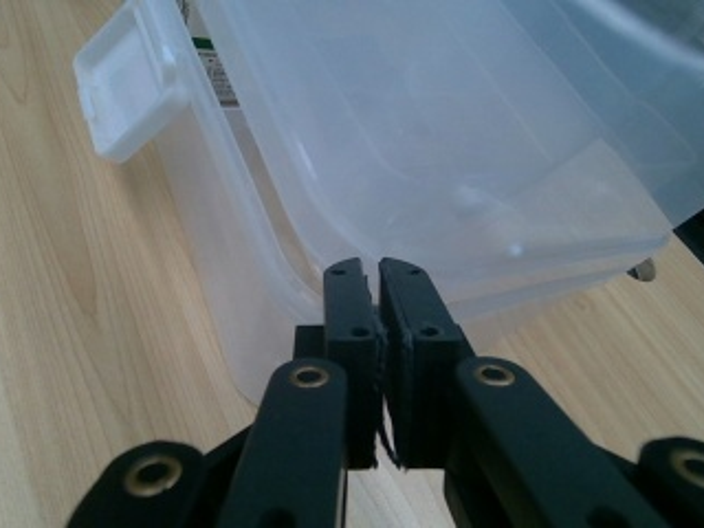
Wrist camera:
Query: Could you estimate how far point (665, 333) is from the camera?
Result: It's 36.7 cm away.
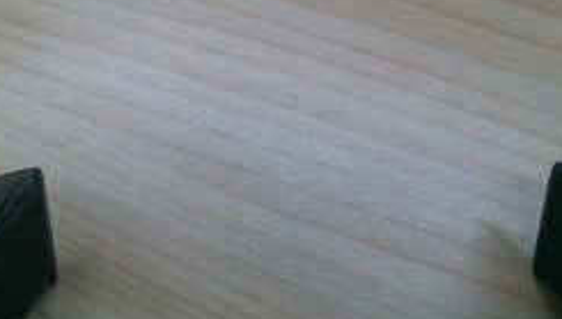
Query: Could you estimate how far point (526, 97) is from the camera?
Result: It's 11.9 cm away.
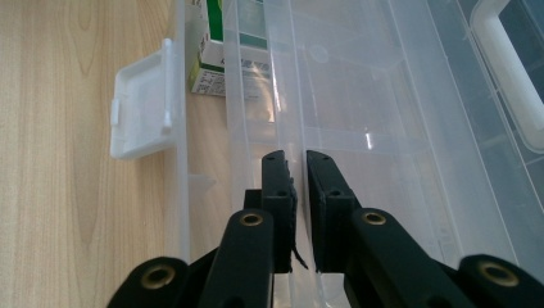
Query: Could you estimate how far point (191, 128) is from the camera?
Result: It's 26.9 cm away.
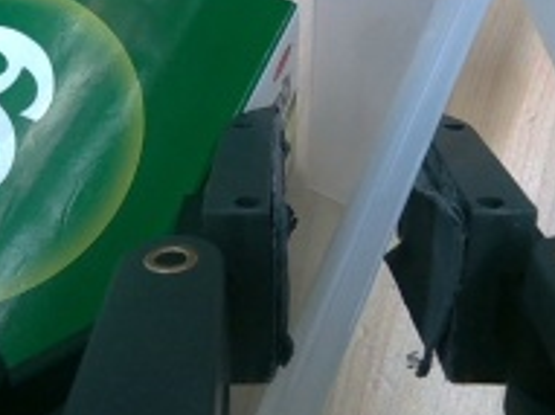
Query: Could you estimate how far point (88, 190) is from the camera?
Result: It's 9.5 cm away.
